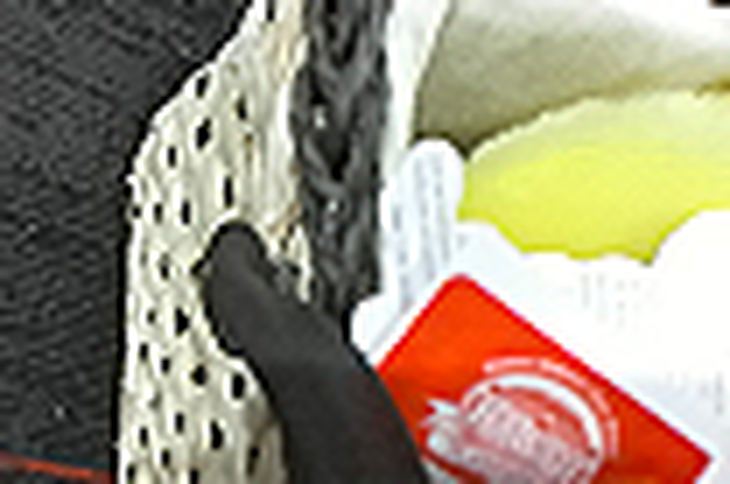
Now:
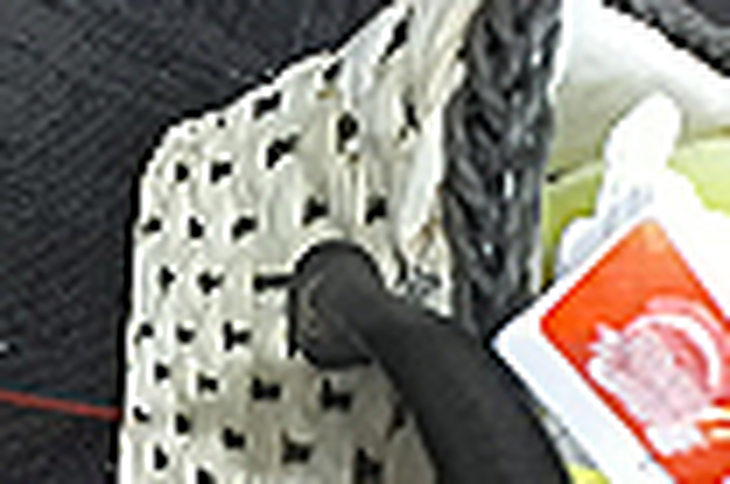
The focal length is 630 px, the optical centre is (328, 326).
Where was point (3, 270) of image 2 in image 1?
[65, 330]
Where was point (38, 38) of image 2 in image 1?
[114, 82]
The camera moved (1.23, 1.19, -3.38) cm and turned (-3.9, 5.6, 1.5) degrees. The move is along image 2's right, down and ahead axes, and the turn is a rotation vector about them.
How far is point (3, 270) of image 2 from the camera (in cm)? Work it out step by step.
Same point in image 1: (65, 330)
Lens distortion: small
Corrected for the turn = (65, 330) rotated by (3.9, -5.6, -1.5) degrees = (-11, 294)
Shift in y = 294 - 270 = 24 px
Pixels from centre = 294 - 326 = -32 px
Depth = (focal length * move down - pixels from centre * move ahead) / shift = (630 * 1.19 - (-32) * (-3.38)) / 24 = (749.7 - 108.16) / 24 = 641.54 / 24 = 26.7 cm
